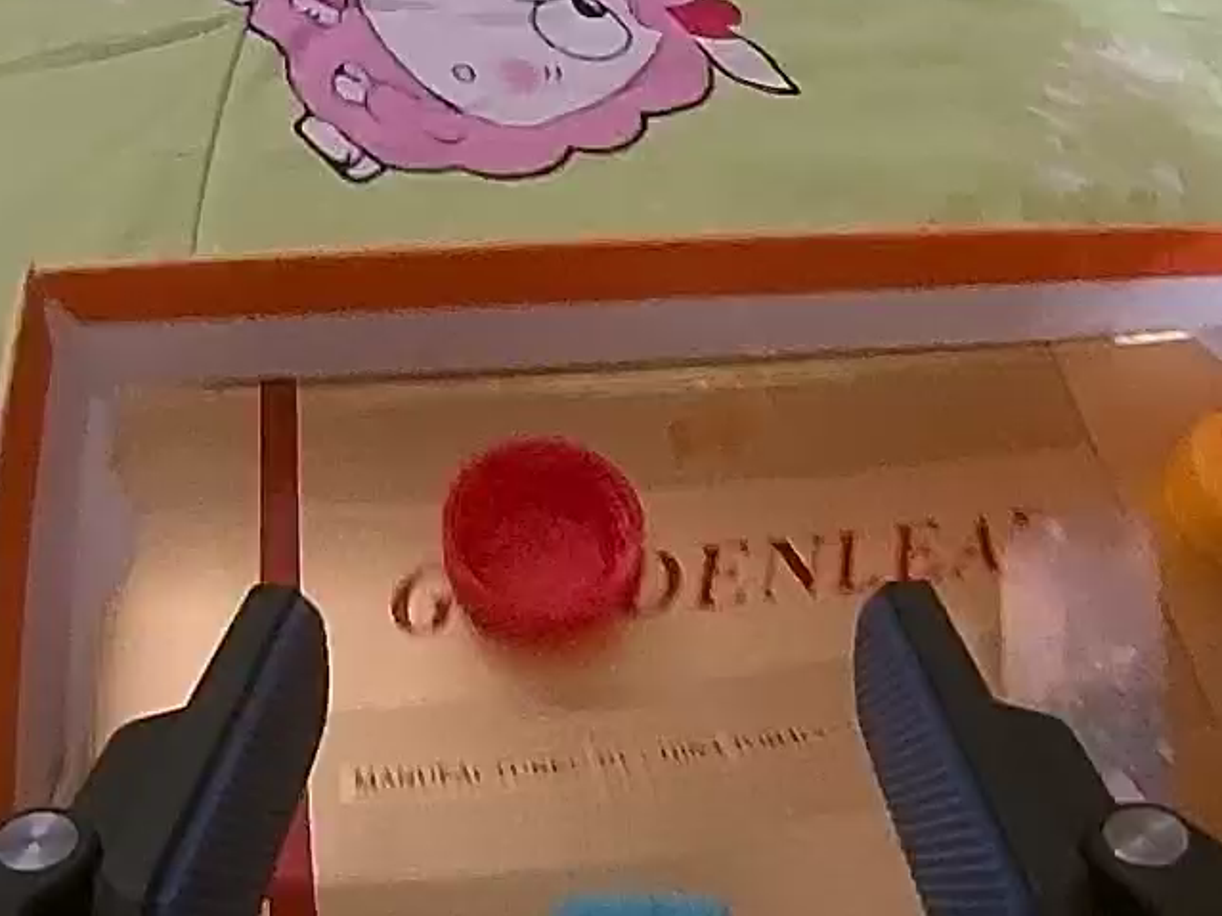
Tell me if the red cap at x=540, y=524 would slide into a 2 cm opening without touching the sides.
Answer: No.
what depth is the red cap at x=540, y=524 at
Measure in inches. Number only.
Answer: 7.1
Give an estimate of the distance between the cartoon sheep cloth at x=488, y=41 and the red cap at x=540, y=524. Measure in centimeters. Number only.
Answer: 12.8
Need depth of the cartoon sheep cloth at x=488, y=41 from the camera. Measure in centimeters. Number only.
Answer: 26.4
